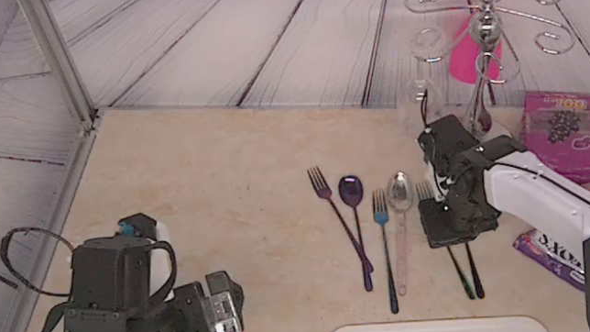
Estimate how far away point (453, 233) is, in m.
0.961
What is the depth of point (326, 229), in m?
1.073
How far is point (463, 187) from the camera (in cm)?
81.1
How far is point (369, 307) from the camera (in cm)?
98.7
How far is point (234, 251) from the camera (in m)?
1.057
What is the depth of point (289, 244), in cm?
106.0
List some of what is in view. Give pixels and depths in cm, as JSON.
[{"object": "silver spoon pink handle", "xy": [395, 192], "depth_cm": 109.4}, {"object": "purple fork", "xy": [317, 179], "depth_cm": 112.9}, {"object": "purple spoon dark handle", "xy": [351, 188], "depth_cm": 110.9}]
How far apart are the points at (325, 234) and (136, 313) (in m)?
0.497
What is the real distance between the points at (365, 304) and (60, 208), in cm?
56.0
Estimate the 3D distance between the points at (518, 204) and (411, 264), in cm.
32.3
